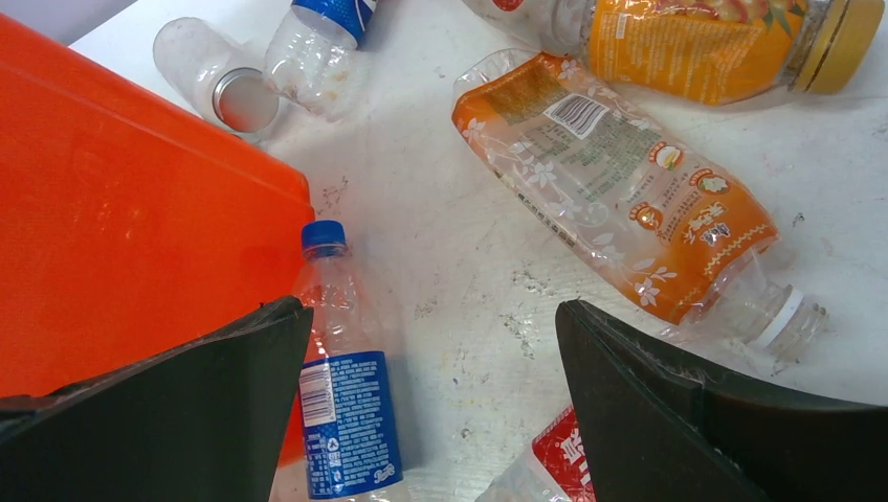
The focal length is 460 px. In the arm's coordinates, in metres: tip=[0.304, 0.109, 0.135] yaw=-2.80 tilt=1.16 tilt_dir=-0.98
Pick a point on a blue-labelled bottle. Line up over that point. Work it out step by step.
Blue-labelled bottle: at (339, 409)
Going straight down, the gripper lands at: (548, 326)
Gap right in the image ≈ -0.108 m
Gap up in the image ≈ -0.047 m
Image right, in the arm's axes = (cos(yaw), sin(yaw)) = (cos(-2.80), sin(-2.80)) = (-0.942, -0.335)
Image up, in the arm's axes = (-sin(yaw), cos(yaw)) = (0.335, -0.942)
Move = gap right × image right + gap up × image up = -0.108 × (-0.942, -0.335) + (-0.047) × (0.335, -0.942) = (0.086, 0.080) m
New position = tip + move = (0.304, 0.109) + (0.086, 0.080) = (0.390, 0.189) m
Length of the move = √(0.086² + 0.080²) = 0.117 m
Lined up before the move (within 0.02 m)? 0.117 ≥ 0.02, so no
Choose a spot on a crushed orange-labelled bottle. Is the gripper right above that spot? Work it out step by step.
Crushed orange-labelled bottle: at (619, 200)
Going straight down, the gripper lands at: (548, 326)
Gap right in the image ≈ 0.049 m
Gap up in the image ≈ 0.057 m
Image right, in the arm's axes = (cos(yaw), sin(yaw)) = (cos(-2.80), sin(-2.80)) = (-0.942, -0.335)
Image up, in the arm's axes = (-sin(yaw), cos(yaw)) = (0.335, -0.942)
Move = gap right × image right + gap up × image up = 0.049 × (-0.942, -0.335) + 0.057 × (0.335, -0.942) = (-0.027, -0.070) m
New position = tip + move = (0.304, 0.109) + (-0.027, -0.070) = (0.277, 0.039) m
Length of the move = √((-0.027)² + (-0.070)²) = 0.075 m
Lined up (within 0.02 m)? 0.075 ≥ 0.02, so no
